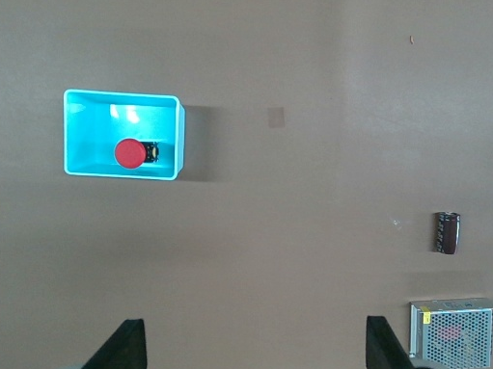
Work out how far left or right the red button is from the claw. I need it in cm.
=> left 18.2 cm
In the tool frame, what's the up-or-down component of the offset to the red button from the tool axis? I need it in cm.
=> up 8.0 cm
how far in front of the tool tip is the red button, along the approach
I need it in cm.
=> 31.4 cm
